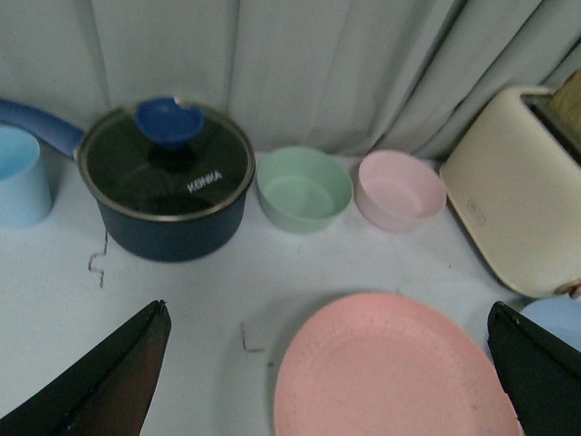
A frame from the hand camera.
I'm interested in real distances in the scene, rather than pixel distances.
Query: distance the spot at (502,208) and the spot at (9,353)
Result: The Euclidean distance from the spot at (502,208) to the spot at (9,353) measures 53.6 cm.
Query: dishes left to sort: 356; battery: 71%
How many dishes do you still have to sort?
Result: I have 356 dishes left to sort.
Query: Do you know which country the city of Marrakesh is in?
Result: Marrakesh is in Morocco.
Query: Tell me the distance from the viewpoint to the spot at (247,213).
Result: The z-distance from the camera to the spot at (247,213) is 48.4 cm.
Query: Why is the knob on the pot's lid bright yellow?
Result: The knob on the lid isn't yellow; it's blue.
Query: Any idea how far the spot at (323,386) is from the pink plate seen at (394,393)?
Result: Measured in 3D, the distance from the spot at (323,386) to the pink plate seen at (394,393) is 6.9 cm.
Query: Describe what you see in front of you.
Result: A pale tabletop holds a lidded dark blue pot, a pink plate, small green and pink bowls, a light blue cup and a cream toaster, with a grey curtain behind them and two dark gripper fingers in front.
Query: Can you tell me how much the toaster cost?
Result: No, I can't tell its price just by looking at it.
